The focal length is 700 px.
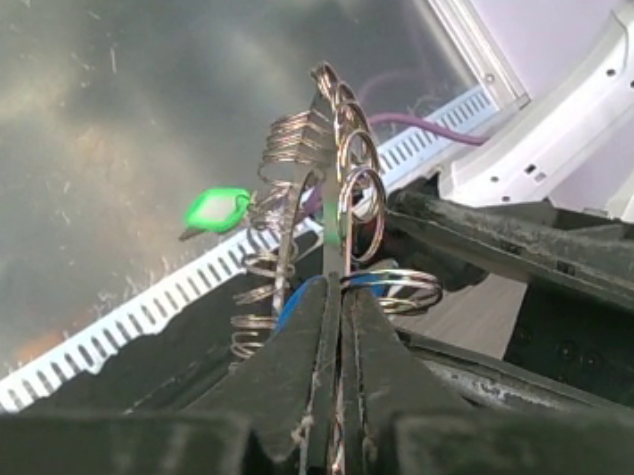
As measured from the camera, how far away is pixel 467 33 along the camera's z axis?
0.798 metres

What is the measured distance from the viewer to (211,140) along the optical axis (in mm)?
614

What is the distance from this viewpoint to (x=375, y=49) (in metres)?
0.734

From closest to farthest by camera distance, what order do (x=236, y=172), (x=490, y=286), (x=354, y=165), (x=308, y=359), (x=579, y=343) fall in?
1. (x=308, y=359)
2. (x=354, y=165)
3. (x=579, y=343)
4. (x=236, y=172)
5. (x=490, y=286)

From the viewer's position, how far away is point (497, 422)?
3.6 centimetres

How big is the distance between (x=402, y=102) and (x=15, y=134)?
0.379 m

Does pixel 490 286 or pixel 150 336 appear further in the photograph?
pixel 490 286

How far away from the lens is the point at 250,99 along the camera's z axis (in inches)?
25.33

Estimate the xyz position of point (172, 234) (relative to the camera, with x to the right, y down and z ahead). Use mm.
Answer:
(-117, -2, 576)

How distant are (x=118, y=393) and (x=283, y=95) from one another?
12.05 inches

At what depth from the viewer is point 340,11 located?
722mm

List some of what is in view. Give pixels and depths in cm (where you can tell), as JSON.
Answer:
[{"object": "thin key blade", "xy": [333, 225], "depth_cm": 15.5}, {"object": "ring coils", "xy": [288, 220]}, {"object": "green tag", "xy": [211, 213]}]

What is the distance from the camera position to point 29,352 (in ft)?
1.661

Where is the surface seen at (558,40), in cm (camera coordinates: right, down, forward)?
(26.5, -21.7, 74.9)

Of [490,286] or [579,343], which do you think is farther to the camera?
[490,286]

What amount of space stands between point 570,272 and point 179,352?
0.440 m

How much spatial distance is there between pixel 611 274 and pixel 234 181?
0.484 m

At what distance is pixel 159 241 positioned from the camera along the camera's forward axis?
570mm
